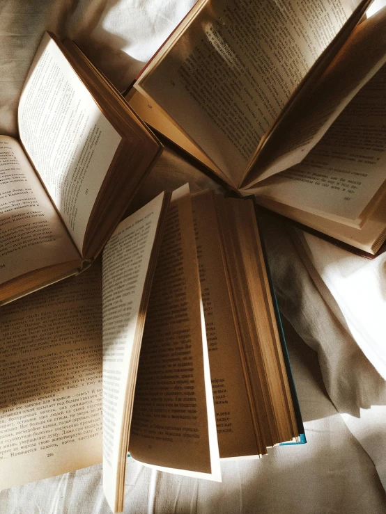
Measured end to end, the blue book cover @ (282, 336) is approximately 18.9 centimetres.
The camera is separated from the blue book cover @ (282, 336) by 37.1 centimetres.
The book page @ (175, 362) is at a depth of 33.6 centimetres.
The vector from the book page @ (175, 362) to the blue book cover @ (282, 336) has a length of 9.0 centimetres.
